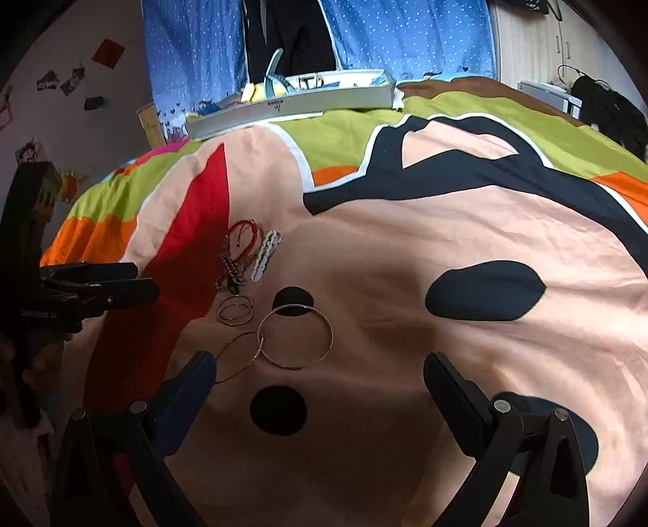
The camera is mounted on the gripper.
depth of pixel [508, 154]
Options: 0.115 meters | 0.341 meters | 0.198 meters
0.198 meters
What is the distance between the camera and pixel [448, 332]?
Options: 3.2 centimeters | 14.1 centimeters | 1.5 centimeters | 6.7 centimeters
14.1 centimeters
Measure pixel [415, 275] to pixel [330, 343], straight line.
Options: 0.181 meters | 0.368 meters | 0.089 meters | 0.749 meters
0.089 meters
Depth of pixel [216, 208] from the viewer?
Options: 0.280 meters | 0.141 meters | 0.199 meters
0.280 meters
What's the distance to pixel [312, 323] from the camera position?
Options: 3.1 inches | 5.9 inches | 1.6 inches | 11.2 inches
5.9 inches
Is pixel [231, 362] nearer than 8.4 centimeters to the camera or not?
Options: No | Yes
No
